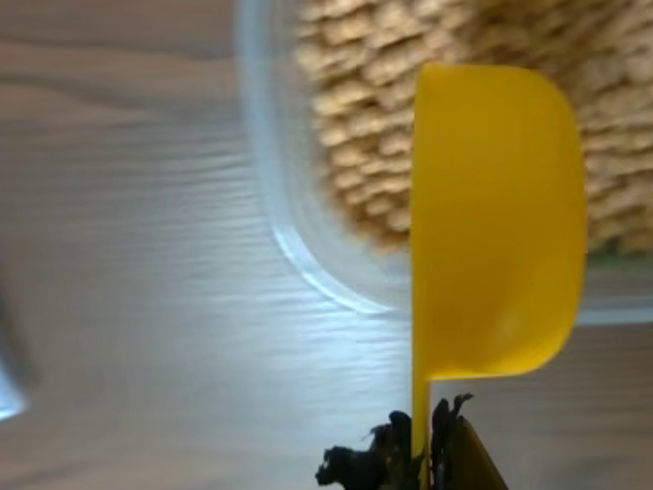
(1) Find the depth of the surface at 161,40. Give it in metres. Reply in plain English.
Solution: The estimated depth of the surface at 161,40 from the camera is 0.211 metres.
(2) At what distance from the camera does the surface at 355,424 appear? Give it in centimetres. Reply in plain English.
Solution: From where the picture was taken, the surface at 355,424 is about 28.6 centimetres away.
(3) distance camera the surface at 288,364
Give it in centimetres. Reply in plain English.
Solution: Measured from the camera, the surface at 288,364 is 27.3 centimetres away.
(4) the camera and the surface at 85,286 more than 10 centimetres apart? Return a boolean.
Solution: true
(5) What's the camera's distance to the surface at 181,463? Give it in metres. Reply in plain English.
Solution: The estimated depth of the surface at 181,463 from the camera is 0.313 metres.
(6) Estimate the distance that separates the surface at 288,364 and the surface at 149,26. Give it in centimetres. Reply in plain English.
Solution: distance from the surface at 288,364 to the surface at 149,26 is roughly 14.9 centimetres
